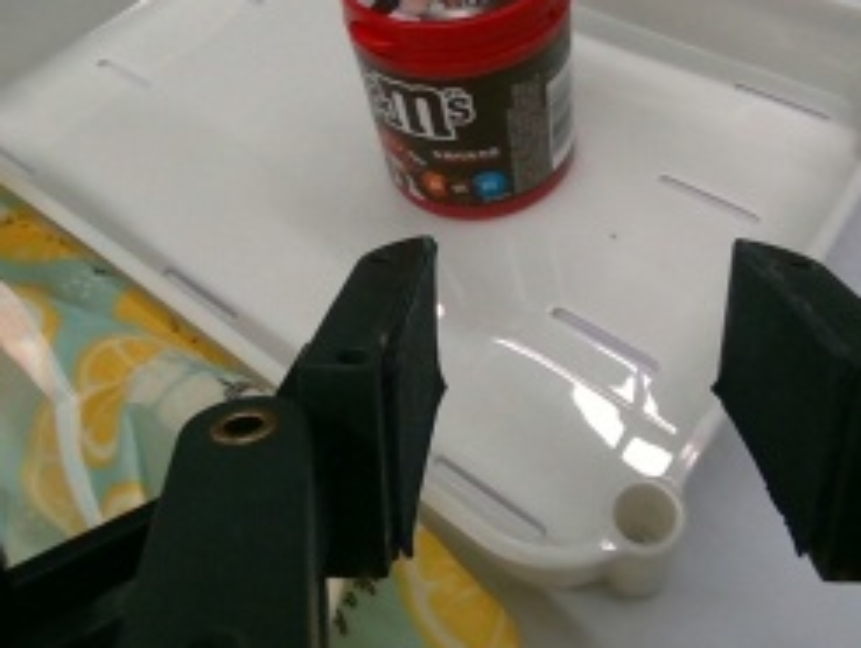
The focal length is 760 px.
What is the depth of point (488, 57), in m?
0.20
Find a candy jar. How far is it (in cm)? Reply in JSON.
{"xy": [463, 54], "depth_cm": 19.6}
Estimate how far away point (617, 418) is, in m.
0.20
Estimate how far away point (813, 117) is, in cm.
26.5
